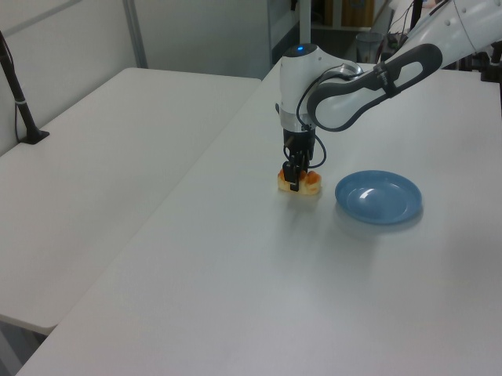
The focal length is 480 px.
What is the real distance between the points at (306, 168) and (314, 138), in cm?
12.1
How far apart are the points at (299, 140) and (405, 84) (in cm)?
28.6
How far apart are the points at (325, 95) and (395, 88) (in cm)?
12.8
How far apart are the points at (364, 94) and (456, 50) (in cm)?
17.2
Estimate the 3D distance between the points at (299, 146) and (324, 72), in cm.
18.4
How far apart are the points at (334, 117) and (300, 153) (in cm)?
22.4
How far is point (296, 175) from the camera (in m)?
1.14
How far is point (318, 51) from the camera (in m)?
0.97
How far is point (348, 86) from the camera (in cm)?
89.0
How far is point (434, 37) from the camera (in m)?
0.83
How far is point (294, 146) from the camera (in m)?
1.09
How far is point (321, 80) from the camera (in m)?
0.96
